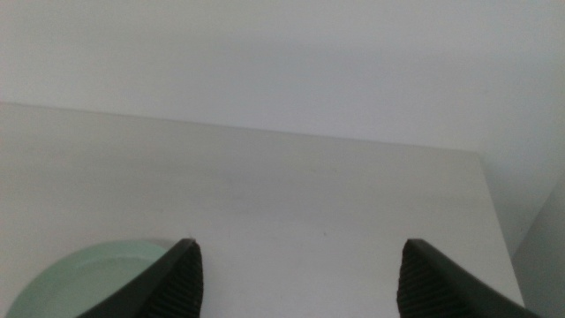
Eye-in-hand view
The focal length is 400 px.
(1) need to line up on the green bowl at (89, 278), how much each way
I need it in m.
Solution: left 0.226, down 0.214
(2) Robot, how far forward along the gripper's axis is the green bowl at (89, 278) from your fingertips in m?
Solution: 0.278
